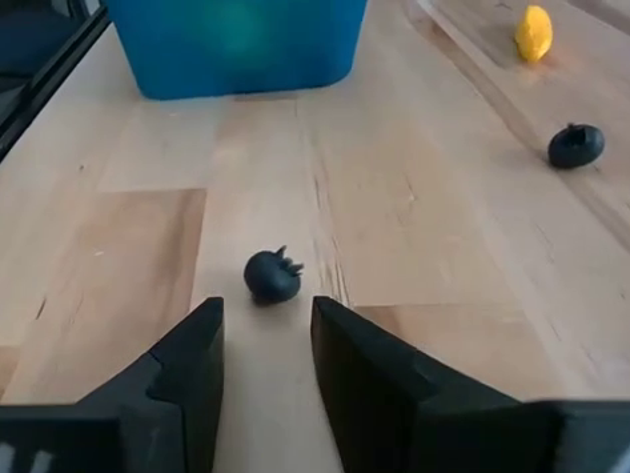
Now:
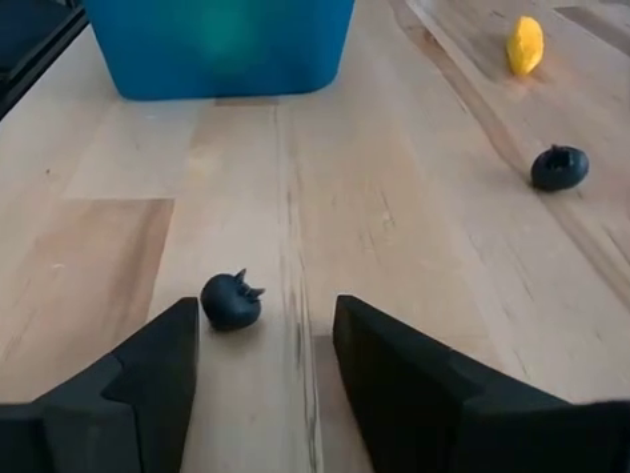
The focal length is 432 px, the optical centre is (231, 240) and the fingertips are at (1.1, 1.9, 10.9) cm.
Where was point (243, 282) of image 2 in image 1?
[284, 257]
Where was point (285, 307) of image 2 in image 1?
[322, 282]
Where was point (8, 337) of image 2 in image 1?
[62, 318]
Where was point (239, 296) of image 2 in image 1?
[281, 270]
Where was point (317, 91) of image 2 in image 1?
[333, 84]
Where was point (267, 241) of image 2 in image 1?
[299, 224]
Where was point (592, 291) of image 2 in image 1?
[615, 258]
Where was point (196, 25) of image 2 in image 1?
[214, 26]
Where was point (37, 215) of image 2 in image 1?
[76, 207]
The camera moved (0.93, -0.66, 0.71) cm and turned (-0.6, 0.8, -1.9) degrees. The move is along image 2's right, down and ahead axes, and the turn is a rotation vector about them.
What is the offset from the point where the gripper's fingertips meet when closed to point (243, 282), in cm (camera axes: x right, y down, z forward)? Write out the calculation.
In image 1: (284, 257)
Lens distortion: small
With the camera's turn undone = (284, 257) rotated by (0.6, -0.8, 1.9) degrees = (277, 254)
Shift in x = 277 − 243 = 34 px
Pixels from centre = 277 − 231 = 46 px
Depth = (focal length × move right − pixels from centre × move ahead) / shift = (432 × 0.93 − 46 × 0.71) / 34 = (401.76 − 32.66) / 34 = 369.1 / 34 = 10.9 cm
Right of the camera = (x − centre x) × depth / focal length = (243 − 231) × 10.9 / 432 = 0.3 cm
Down from the camera = (y − centre y) × depth / focal length = (282 − 240) × 10.9 / 432 = 1.1 cm
Offset = (right, down, depth) − fingertips = (0.3, 1.1, 10.9) − (1.1, 1.9, 10.9) = (-0.8, -0.8, 0.0) cm
Would the fingertips close on that exact spot? yes
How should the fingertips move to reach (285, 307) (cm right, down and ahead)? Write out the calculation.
In image 1: (322, 282)
Lens distortion: small
With the camera's turn undone = (322, 282) rotated by (0.6, -0.8, 1.9) degrees = (314, 280)
Shift in x = 314 − 285 = 29 px
Pixels from centre = 314 − 231 = 83 px
Depth = (focal length × move right − pixels from centre × move ahead) / shift = (432 × 0.93 − 83 × 0.71) / 29 = (401.76 − 58.93) / 29 = 342.83 / 29 = 11.8 cm
Right of the camera = (x − centre x) × depth / focal length = (285 − 231) × 11.8 / 432 = 1.5 cm
Down from the camera = (y − centre y) × depth / focal length = (307 − 240) × 11.8 / 432 = 1.8 cm
Offset = (right, down, depth) − fingertips = (1.5, 1.8, 11.8) − (1.1, 1.9, 10.9) = (0.4, -0.1, 0.9) cm
Would the fingertips close on that exact spot? maybe
